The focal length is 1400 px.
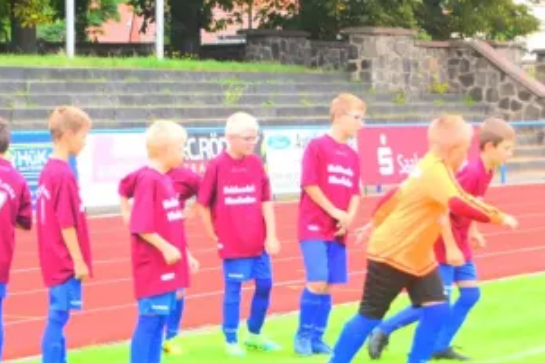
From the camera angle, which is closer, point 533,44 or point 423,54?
point 423,54

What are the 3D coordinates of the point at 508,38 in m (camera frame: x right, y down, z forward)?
(8.08, -4.91, 48.35)

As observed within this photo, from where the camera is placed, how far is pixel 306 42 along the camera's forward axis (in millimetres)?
36522

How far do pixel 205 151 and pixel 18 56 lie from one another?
8.34 meters

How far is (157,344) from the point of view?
27.8 feet

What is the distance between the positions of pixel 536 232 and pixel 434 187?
38.7ft

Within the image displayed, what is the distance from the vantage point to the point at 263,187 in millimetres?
9835

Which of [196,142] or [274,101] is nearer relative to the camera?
[196,142]

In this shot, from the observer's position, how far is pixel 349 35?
115 ft

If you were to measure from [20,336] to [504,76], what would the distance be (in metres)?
25.5

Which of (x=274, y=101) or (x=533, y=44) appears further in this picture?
(x=533, y=44)

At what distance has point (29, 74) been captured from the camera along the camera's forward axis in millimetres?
27907

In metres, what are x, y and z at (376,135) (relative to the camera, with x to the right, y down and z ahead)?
(1.87, -0.83, 25.24)

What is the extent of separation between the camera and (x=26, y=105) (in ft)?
86.2

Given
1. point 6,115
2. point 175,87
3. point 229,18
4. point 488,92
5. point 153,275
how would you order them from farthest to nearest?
1. point 229,18
2. point 488,92
3. point 175,87
4. point 6,115
5. point 153,275

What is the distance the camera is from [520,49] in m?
37.7

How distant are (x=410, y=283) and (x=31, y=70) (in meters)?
21.0

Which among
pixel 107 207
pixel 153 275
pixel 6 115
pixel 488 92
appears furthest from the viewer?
pixel 488 92

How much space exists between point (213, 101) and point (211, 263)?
14.1 meters

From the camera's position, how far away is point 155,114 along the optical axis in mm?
27837

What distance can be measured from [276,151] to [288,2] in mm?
15785

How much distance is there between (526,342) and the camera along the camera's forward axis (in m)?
10.4

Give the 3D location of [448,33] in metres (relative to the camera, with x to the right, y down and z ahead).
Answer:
(5.07, -4.27, 40.46)
